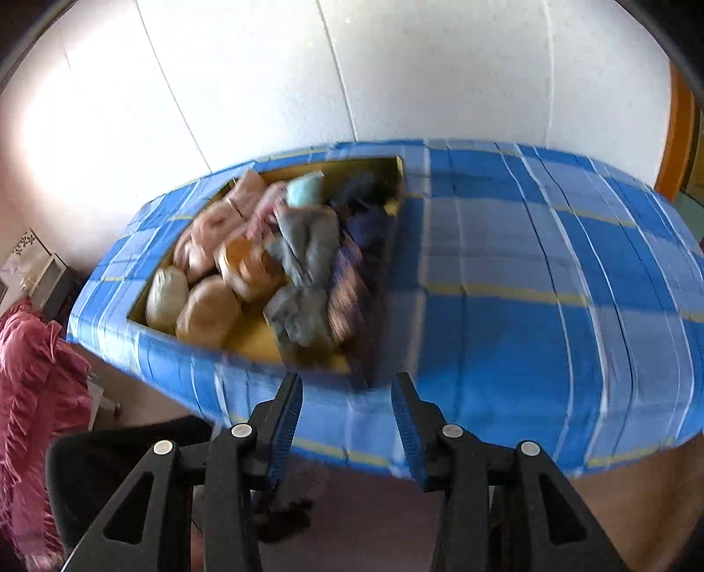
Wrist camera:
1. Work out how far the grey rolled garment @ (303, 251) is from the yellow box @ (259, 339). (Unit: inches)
Approximately 3.6 in.
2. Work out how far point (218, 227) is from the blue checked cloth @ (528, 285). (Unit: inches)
Approximately 12.8 in.
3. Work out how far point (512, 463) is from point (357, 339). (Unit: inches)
Approximately 5.2 in.
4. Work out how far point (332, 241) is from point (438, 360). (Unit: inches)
Approximately 4.8 in.
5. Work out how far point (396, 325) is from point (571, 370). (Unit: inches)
Approximately 6.0 in.
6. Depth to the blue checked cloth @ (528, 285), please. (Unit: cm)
I'd say 19.7 cm.
